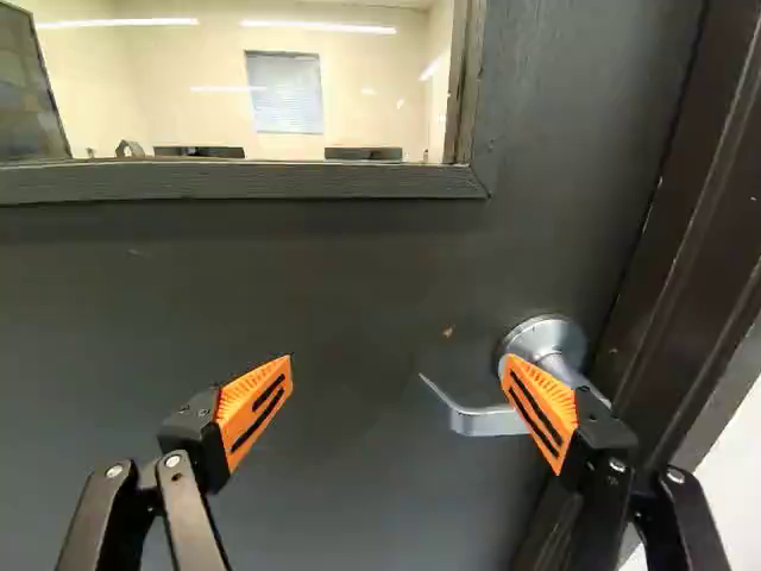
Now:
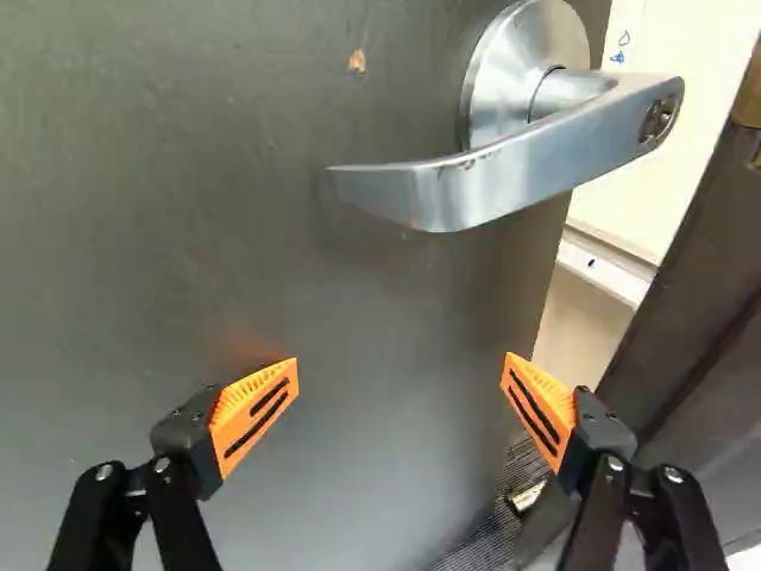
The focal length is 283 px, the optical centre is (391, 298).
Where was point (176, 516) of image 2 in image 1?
on the gripper
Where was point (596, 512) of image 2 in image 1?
on the gripper
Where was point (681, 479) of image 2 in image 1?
on the gripper
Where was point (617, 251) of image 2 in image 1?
hidden
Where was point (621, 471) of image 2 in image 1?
on the gripper
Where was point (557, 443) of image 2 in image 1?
on the gripper
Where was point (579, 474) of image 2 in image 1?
on the gripper
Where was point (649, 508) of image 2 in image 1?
on the gripper
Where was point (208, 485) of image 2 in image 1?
on the gripper
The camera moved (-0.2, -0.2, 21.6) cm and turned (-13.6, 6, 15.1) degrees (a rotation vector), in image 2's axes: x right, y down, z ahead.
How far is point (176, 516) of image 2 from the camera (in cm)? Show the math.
In image 1: it moves with the camera, so can't triangulate
Depth by eye ≈ 8.4 cm
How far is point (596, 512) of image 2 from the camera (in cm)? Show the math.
In image 1: it moves with the camera, so can't triangulate
Depth by eye ≈ 8.8 cm
